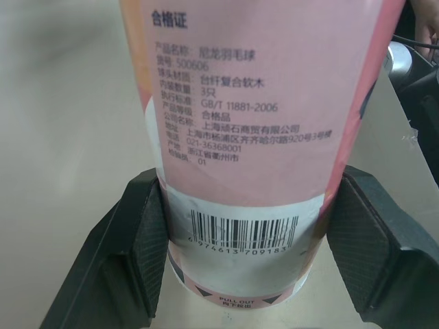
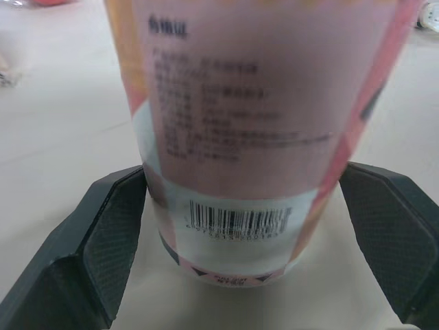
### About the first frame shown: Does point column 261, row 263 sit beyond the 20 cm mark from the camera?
nope

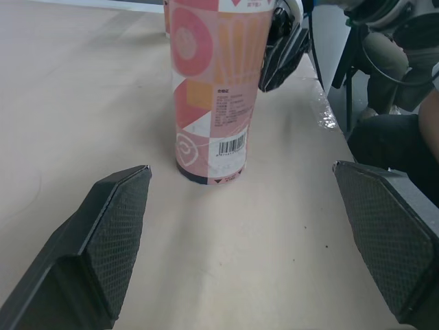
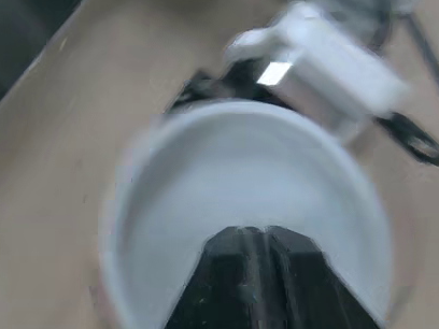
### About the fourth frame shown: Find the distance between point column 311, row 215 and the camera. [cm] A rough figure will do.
The depth is 11 cm.

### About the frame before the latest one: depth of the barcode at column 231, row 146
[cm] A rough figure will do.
Roughly 21 cm.

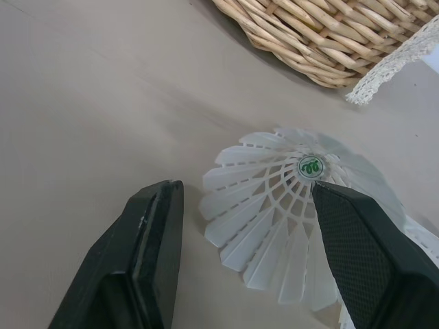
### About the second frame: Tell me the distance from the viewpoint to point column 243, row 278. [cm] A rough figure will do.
It's roughly 8 cm from the lens.

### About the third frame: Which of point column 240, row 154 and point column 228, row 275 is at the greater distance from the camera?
My answer is point column 240, row 154.

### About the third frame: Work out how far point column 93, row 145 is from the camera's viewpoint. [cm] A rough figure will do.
About 25 cm from the camera.

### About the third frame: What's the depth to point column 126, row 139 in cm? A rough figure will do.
Close to 26 cm.

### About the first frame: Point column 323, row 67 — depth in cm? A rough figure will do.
Depth: 5 cm.

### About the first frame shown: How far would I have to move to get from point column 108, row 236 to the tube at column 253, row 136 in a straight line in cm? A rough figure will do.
It comes to 4 cm.

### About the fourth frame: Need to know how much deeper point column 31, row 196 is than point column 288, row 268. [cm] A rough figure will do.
About 14 cm further away.

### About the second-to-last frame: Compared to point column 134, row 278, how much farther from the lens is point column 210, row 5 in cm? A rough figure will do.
17 cm behind.

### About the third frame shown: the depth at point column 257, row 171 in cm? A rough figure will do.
Estimated at 24 cm.

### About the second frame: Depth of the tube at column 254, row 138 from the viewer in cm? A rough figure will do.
Somewhere near 5 cm.

